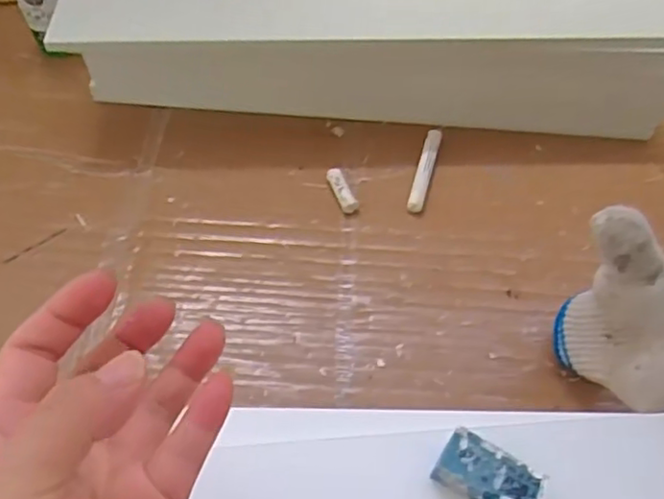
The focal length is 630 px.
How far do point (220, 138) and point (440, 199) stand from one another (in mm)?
207

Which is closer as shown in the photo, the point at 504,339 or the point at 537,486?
the point at 537,486

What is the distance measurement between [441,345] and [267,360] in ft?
0.42

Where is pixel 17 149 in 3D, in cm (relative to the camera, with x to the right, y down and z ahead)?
(-27.8, -8.9, 56.1)

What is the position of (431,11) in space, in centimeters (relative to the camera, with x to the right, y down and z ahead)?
(8.7, -20.9, 55.7)

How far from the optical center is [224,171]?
1.823 feet

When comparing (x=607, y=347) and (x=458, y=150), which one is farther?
(x=458, y=150)

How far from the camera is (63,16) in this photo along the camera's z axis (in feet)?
1.67

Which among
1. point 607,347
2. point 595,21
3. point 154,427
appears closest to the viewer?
point 154,427

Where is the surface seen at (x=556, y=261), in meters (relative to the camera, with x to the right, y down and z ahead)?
(0.178, 0.010, 0.503)

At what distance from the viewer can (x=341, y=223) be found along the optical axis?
0.53m

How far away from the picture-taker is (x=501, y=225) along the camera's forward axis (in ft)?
1.71

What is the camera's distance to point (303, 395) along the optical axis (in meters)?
0.44

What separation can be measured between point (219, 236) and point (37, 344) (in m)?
0.29

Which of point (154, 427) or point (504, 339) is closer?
point (154, 427)

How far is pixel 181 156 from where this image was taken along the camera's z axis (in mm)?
563

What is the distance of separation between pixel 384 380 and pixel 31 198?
33.0 cm

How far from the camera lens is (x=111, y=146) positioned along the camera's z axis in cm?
56.9

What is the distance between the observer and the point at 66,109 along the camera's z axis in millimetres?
594

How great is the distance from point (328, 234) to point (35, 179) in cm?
25.6

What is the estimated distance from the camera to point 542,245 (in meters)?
0.51

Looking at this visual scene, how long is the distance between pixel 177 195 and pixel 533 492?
36.6 centimetres

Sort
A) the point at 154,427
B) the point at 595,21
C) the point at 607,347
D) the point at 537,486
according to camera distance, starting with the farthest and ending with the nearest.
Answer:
the point at 595,21 → the point at 607,347 → the point at 537,486 → the point at 154,427
